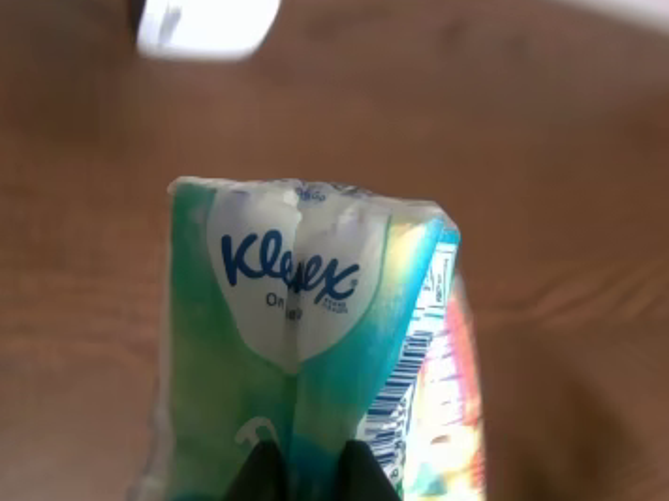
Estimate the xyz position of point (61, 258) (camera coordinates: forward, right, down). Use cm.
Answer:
(34.1, -15.7, 0.4)

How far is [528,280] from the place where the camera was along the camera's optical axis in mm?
540

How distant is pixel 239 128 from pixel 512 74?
304mm

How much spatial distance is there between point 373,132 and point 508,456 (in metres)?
0.276

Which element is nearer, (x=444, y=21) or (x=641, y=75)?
(x=444, y=21)

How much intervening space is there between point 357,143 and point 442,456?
0.236 metres

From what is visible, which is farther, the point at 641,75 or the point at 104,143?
the point at 641,75

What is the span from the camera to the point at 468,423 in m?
0.411

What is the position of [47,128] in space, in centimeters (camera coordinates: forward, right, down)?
(35.4, -17.1, -7.3)

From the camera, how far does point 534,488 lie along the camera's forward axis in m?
0.488

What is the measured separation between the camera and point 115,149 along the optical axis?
0.373 meters

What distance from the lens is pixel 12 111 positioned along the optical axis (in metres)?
0.345

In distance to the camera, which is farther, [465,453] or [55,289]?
[465,453]

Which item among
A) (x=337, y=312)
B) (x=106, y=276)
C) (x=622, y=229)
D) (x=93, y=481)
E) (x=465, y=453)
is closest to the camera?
(x=337, y=312)

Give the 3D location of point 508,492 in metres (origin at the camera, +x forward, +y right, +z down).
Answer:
(0.473, 0.133, 0.187)

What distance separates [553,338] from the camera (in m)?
0.540

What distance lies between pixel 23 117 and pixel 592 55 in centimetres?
58.2

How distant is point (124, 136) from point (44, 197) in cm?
6.5

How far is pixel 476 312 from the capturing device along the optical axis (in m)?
0.499

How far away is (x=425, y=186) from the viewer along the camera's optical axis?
50.2 centimetres

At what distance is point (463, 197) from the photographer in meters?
0.522

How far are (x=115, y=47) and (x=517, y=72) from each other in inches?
15.13

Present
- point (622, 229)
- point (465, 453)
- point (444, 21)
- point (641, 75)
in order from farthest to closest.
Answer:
point (641, 75), point (622, 229), point (444, 21), point (465, 453)
